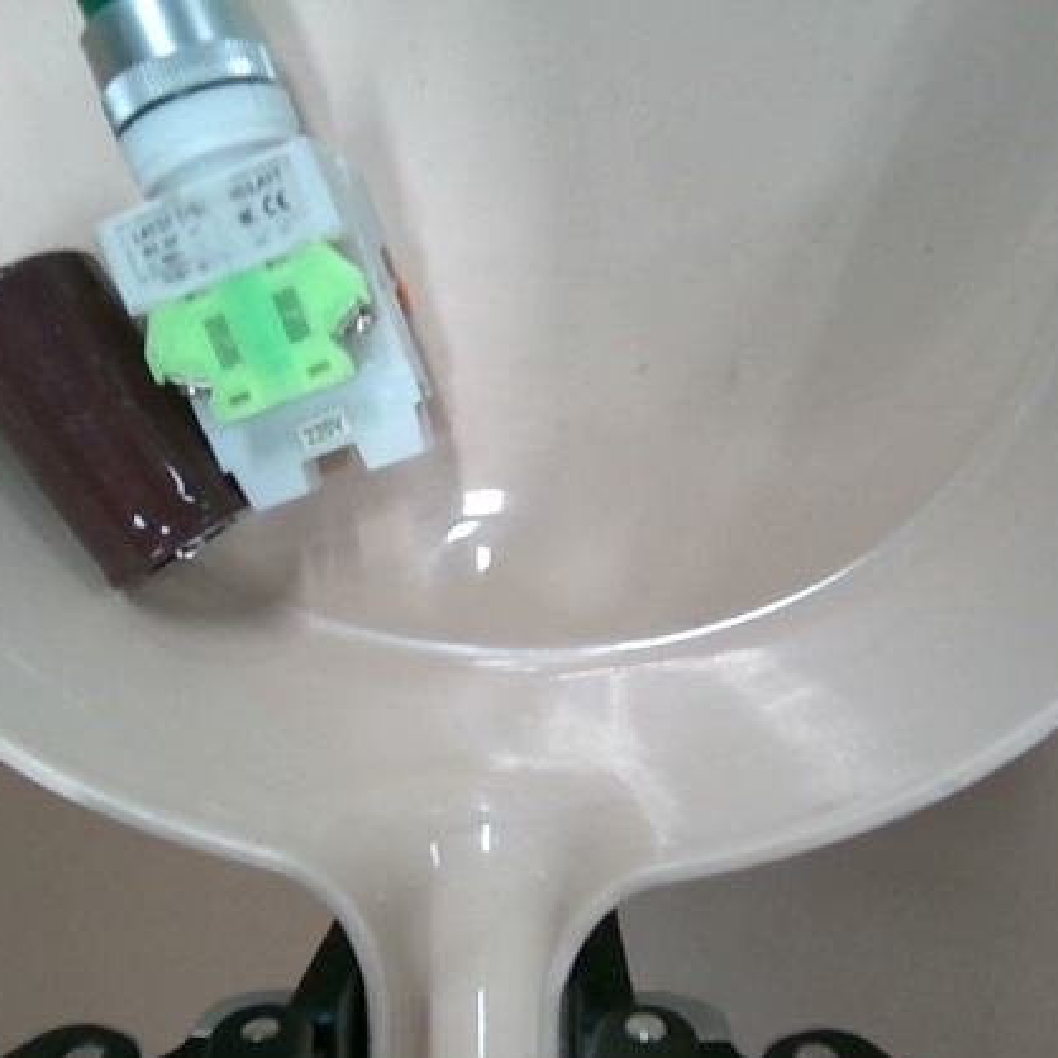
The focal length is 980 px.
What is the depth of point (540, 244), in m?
0.162
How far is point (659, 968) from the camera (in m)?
0.366
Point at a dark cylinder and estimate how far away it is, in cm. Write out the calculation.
Position in the image: (41, 340)
Edges: (23, 460), (146, 370)
Size in the image = √((146 - 23)² + (460 - 370)²) = 152 px
Physical size ≈ 2.4 cm
Distance = focal length × physical size / size in the image = 980 × 2.4 / 152 = 15.5 cm
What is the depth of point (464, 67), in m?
0.154
